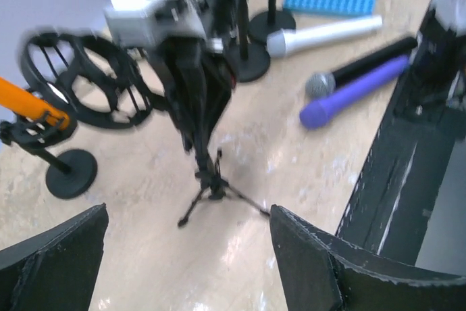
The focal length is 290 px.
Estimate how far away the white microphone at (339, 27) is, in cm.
59.0
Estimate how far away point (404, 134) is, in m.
0.504
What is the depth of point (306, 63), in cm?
60.7
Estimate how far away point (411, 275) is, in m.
0.064
